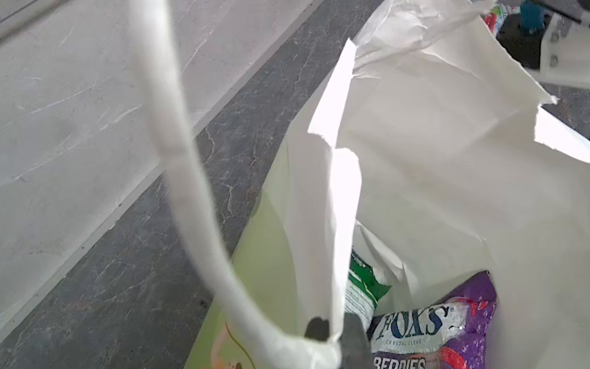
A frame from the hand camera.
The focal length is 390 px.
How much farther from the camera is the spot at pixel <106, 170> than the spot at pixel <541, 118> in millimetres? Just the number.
348
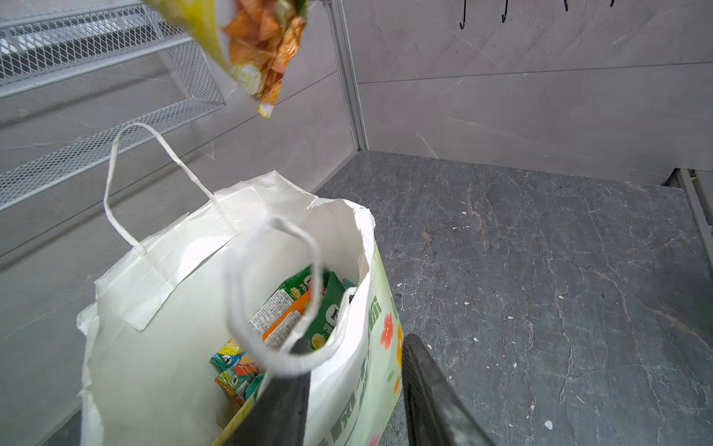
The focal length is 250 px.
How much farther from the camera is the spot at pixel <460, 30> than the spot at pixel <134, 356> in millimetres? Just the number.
357
